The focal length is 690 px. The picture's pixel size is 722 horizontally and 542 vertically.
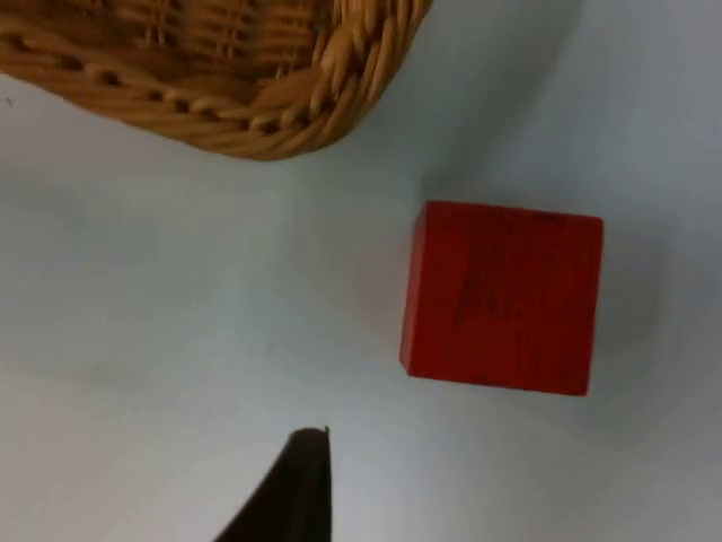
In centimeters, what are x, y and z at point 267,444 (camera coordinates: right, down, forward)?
(-3.1, 5.2, 23.4)

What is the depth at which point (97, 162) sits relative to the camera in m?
0.238

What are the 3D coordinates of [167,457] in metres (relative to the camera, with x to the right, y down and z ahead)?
(-0.065, 0.057, 0.234)

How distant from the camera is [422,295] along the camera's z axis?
0.189 metres

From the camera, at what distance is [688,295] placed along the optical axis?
23.5 cm

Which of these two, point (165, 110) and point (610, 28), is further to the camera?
point (610, 28)

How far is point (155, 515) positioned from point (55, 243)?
98 millimetres

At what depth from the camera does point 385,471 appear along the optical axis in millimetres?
234

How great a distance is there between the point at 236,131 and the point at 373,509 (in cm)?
13.4

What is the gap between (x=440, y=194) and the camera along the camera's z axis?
237 millimetres

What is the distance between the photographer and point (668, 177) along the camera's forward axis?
23.6 cm

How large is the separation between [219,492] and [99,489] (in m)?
0.040

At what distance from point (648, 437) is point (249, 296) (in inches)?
5.63

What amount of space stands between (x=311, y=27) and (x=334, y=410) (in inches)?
5.03

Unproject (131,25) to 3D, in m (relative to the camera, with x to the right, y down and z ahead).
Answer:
(-0.075, -0.087, 0.228)

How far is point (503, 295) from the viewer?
188mm

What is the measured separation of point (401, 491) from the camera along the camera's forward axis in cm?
23.3

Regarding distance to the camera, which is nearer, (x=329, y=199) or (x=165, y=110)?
(x=165, y=110)

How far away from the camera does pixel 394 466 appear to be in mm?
234

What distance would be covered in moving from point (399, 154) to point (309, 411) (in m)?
0.094
